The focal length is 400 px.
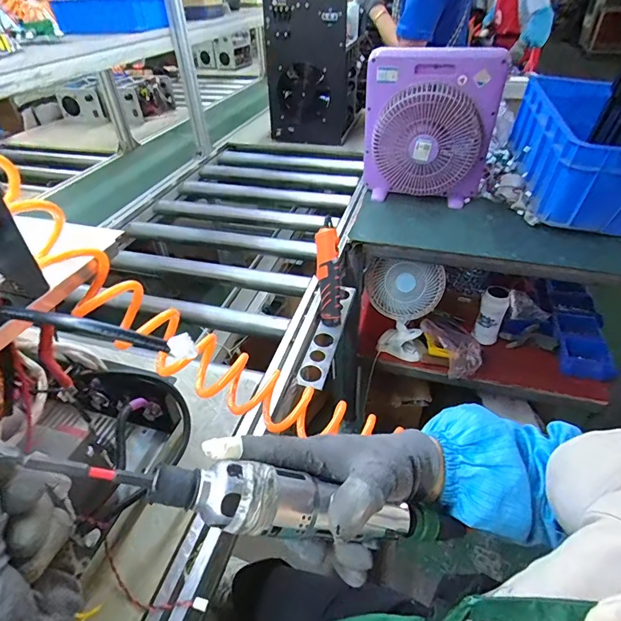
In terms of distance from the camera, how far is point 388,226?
1046 millimetres

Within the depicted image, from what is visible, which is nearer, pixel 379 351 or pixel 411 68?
pixel 411 68

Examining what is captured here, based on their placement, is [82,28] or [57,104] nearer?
[82,28]

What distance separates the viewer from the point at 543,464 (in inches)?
13.64

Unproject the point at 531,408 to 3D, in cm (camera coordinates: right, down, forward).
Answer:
(68.6, 30.2, 124.0)

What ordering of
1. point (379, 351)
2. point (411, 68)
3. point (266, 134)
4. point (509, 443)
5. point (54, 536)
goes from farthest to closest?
point (266, 134) → point (379, 351) → point (411, 68) → point (509, 443) → point (54, 536)

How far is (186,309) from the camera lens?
32.70 inches

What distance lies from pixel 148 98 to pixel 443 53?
4.898 feet

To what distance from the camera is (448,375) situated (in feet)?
3.677

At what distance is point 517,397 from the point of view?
4.029 feet

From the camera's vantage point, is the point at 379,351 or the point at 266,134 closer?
the point at 379,351

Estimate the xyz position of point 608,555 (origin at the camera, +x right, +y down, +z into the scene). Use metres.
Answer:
(0.161, 0.132, 0.216)

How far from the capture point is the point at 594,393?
106.6 centimetres

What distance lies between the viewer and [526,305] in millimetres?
1253

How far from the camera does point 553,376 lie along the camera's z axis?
1.123 m

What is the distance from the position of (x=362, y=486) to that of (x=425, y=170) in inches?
36.30

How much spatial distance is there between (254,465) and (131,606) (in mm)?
327

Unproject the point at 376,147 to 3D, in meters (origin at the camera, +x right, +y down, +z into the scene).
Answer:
(0.164, -0.409, 1.000)

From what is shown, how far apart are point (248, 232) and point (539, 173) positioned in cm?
81.1

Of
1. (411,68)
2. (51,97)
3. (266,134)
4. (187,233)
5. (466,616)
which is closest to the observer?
(466,616)

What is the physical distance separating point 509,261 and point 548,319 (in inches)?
18.28

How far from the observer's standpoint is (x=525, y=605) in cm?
22.8

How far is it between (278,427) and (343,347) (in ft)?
2.675
